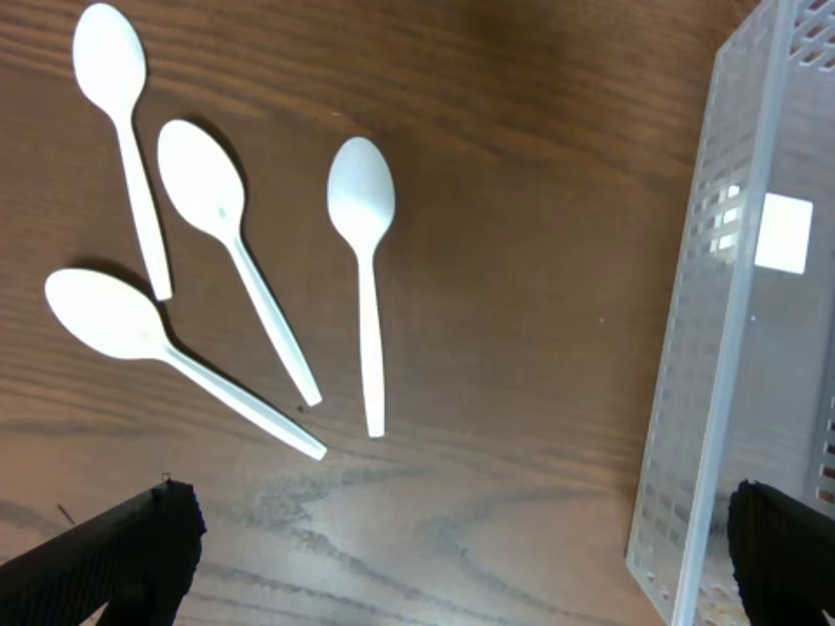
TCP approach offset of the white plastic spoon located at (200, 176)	9 in
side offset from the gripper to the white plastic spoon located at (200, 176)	left by 6 in
